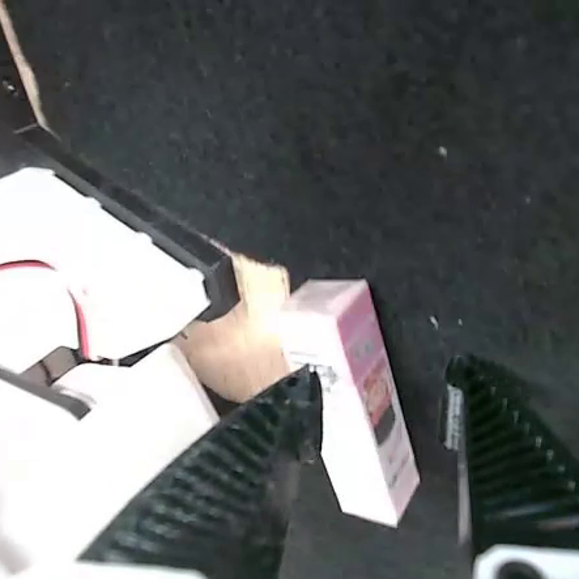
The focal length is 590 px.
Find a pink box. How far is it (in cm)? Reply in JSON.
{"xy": [330, 330], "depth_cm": 12.0}
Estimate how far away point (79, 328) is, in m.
0.15
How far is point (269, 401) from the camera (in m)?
0.12
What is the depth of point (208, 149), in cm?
12.8
